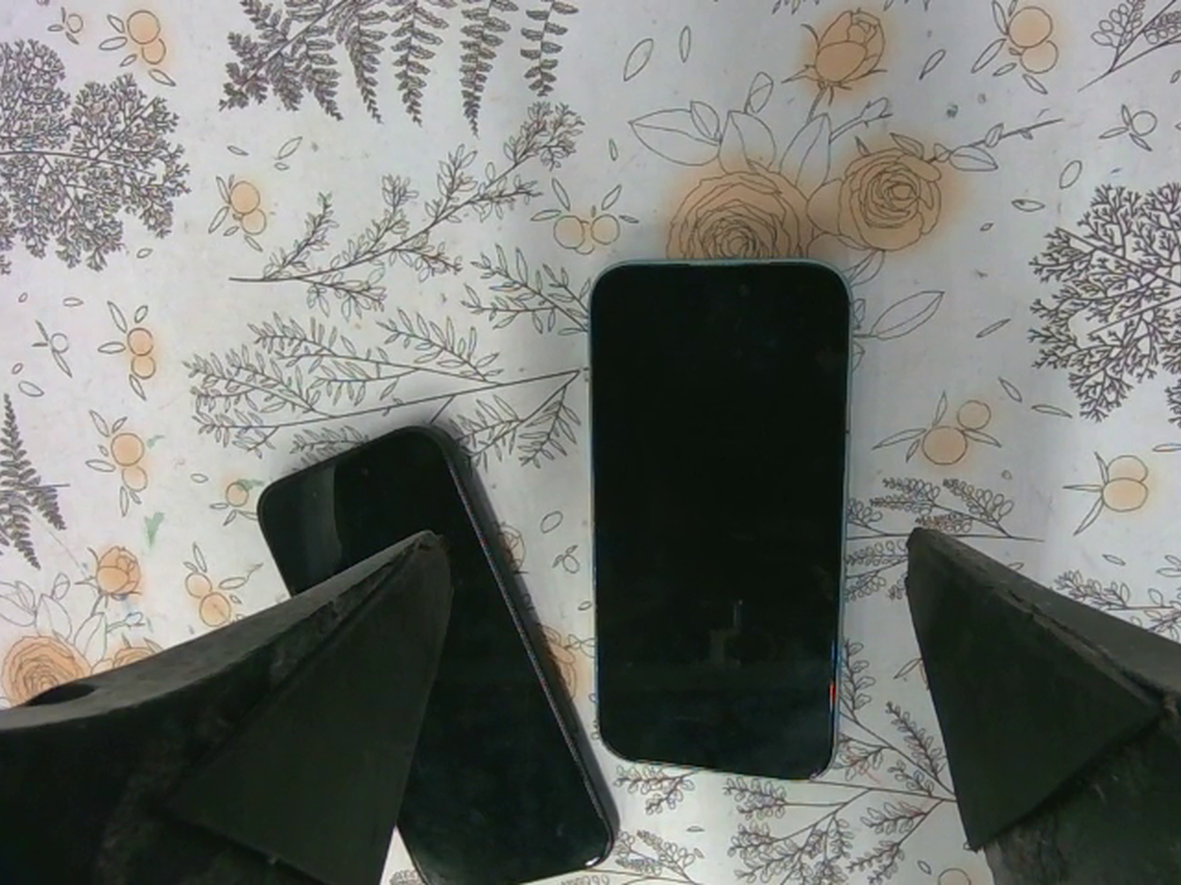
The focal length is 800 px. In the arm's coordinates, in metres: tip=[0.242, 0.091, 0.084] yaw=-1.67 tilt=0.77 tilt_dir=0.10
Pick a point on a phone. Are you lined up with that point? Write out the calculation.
Phone: pixel (720, 340)
Spot straight below the gripper: (731, 486)
Gap right in the image ≈ -0.003 m
Gap up in the image ≈ 0.040 m
Image right, in the arm's axes = (cos(yaw), sin(yaw)) = (cos(-1.67), sin(-1.67)) = (-0.099, -0.995)
Image up, in the arm's axes = (-sin(yaw), cos(yaw)) = (0.995, -0.099)
Move = gap right · image right + gap up · image up = -0.003 · (-0.099, -0.995) + 0.040 · (0.995, -0.099) = (0.040, -0.001) m
Goal = tip + move = (0.242, 0.091) + (0.040, -0.001) = (0.282, 0.090) m
Distance to move = √(0.040² + (-0.001)²) = 0.040 m
Lined up (within 0.02 m)? 0.040 ≥ 0.02, so no
